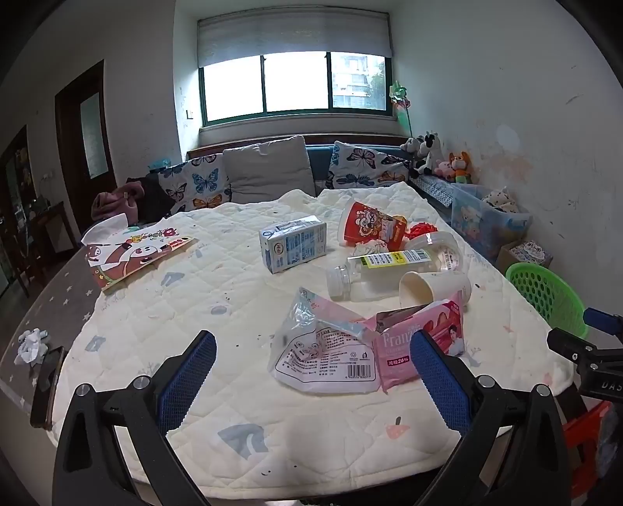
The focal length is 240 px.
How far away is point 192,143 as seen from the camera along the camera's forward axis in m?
1.86

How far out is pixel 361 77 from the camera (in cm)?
195.3

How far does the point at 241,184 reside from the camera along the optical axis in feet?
5.21

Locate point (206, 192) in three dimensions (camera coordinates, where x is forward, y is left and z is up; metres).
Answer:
(1.544, 0.738, 0.520)

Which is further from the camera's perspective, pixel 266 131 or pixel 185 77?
pixel 266 131

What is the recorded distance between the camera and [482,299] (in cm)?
30.5

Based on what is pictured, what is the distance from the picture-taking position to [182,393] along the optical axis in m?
0.07

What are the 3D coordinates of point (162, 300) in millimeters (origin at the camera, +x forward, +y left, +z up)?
(342, 245, -59)

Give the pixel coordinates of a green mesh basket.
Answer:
[545, 292]

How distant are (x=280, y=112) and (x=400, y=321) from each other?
100.64 inches

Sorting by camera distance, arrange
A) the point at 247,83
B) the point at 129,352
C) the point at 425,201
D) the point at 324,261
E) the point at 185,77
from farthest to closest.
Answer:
the point at 247,83 → the point at 185,77 → the point at 425,201 → the point at 324,261 → the point at 129,352

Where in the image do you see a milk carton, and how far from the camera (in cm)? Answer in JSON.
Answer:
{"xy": [292, 243], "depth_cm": 37.7}

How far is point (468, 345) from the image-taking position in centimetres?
24.1

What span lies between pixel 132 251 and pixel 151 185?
143.0 cm

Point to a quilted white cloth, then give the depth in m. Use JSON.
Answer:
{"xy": [218, 280], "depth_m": 0.383}

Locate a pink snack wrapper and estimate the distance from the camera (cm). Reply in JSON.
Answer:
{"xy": [399, 350], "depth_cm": 20.8}

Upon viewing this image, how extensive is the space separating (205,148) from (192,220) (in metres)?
1.60

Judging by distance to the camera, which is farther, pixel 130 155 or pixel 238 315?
pixel 130 155

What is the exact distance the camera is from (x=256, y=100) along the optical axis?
6.682ft

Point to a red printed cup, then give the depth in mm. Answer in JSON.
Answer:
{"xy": [370, 226], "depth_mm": 405}

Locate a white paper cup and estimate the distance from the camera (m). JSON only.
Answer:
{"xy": [434, 288], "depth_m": 0.247}

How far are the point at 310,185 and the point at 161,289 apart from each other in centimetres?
142.8

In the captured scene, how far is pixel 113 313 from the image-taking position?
306 millimetres
